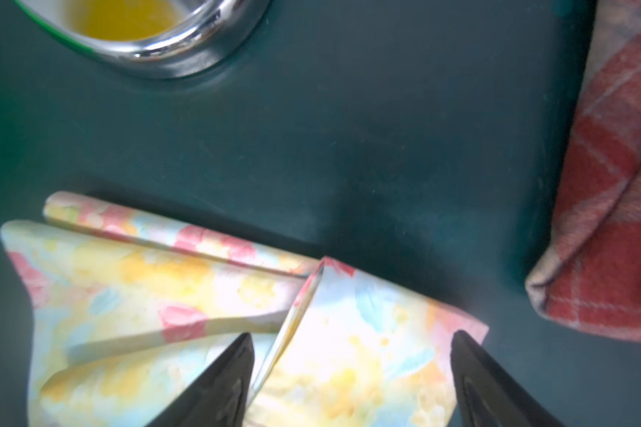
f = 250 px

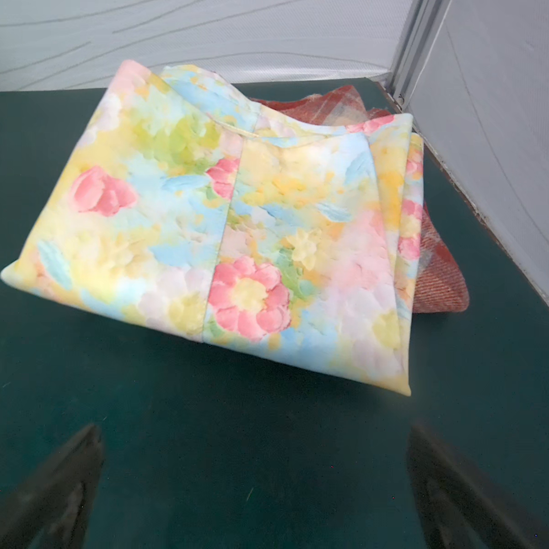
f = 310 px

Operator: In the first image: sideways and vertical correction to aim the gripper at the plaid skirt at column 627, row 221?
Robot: 128 mm to the right, 34 mm up
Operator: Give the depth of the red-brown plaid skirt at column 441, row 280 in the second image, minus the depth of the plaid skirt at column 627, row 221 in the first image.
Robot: 105 mm
